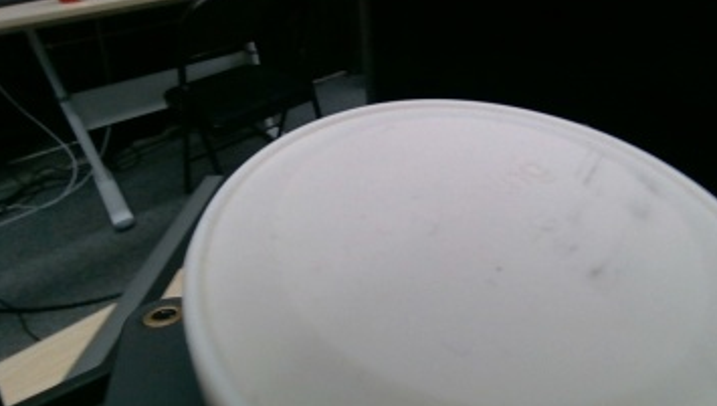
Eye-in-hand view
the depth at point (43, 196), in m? About 2.24 meters.
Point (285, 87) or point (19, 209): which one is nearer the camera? It looks like point (285, 87) is nearer.
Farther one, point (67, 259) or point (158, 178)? Point (158, 178) sits farther back.
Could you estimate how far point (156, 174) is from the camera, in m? About 2.34 meters from the camera.
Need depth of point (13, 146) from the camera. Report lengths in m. Its depth is about 2.24 meters.
